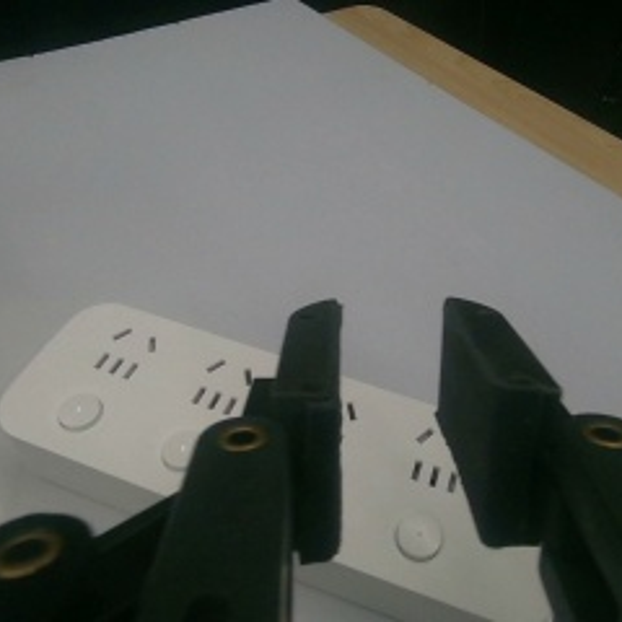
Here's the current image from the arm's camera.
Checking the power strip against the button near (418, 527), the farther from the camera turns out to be the power strip.
